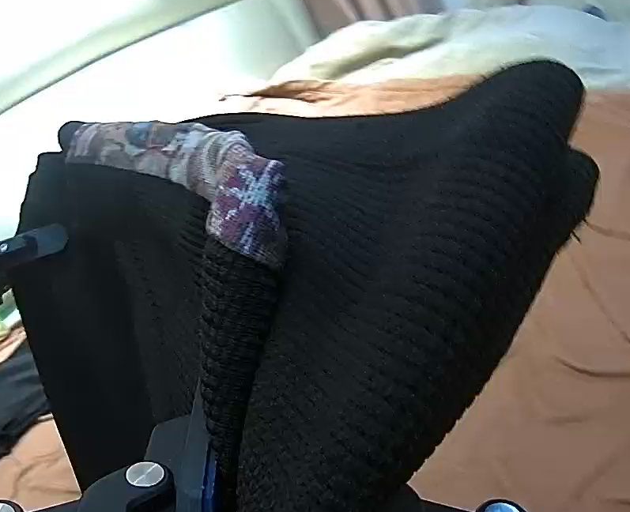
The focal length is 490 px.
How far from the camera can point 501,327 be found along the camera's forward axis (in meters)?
0.068

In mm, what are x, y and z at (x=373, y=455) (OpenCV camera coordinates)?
(9, 28, 66)

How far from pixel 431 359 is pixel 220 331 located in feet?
0.129

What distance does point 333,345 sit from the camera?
0.077m

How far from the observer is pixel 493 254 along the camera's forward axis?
66 mm

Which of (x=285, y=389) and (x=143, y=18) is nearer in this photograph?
(x=285, y=389)

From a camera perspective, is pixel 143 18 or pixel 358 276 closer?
pixel 358 276

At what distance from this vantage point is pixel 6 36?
3.145ft

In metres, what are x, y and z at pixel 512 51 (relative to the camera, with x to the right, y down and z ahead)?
(0.353, -0.348, 0.777)

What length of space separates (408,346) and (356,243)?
0.021m

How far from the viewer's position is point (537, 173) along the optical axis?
6.7cm

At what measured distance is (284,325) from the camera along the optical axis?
0.087 metres

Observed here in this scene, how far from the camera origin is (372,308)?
7.4 centimetres

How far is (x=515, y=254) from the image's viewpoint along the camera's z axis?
2.58 inches

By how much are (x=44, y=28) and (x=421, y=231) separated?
4.329ft

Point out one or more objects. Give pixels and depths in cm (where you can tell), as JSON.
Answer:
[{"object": "patterned band", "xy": [190, 166]}, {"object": "small black knitted garment", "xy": [394, 258], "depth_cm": 7.5}]

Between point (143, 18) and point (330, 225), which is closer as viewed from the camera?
point (330, 225)
